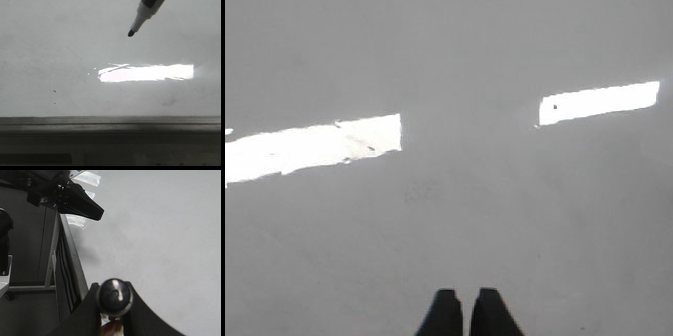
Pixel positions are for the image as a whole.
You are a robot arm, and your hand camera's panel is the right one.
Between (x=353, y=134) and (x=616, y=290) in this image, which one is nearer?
(x=353, y=134)

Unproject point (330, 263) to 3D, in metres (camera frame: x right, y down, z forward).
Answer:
(-0.053, 0.042, 0.231)

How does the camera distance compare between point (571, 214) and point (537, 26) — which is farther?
point (537, 26)

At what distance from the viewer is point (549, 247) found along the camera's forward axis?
0.954 feet

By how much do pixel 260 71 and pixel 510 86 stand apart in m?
0.148

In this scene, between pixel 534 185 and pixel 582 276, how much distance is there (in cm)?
5.9

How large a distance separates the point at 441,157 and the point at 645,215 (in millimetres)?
152

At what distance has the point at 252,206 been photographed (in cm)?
22.5

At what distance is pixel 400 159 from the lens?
0.267 metres

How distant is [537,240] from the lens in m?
0.289

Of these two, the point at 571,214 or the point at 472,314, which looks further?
the point at 571,214

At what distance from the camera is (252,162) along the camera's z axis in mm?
231

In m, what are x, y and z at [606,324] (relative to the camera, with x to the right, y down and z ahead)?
(0.089, 0.089, 0.289)

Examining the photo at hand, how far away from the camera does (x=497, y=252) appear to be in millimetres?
274

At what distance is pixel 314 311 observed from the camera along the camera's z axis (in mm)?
220

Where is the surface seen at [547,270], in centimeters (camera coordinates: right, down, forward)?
(5.5, 5.7, 28.5)

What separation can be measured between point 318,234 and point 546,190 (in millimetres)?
138

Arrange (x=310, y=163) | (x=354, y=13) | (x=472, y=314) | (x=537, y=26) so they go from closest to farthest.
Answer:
(x=472, y=314), (x=310, y=163), (x=354, y=13), (x=537, y=26)

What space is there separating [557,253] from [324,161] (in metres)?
0.139

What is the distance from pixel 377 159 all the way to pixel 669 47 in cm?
29.9

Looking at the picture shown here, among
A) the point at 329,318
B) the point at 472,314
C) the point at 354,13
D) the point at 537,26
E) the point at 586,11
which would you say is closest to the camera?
the point at 472,314

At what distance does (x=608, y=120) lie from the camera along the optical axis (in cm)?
35.8

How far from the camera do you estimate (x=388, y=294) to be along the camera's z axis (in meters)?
0.238
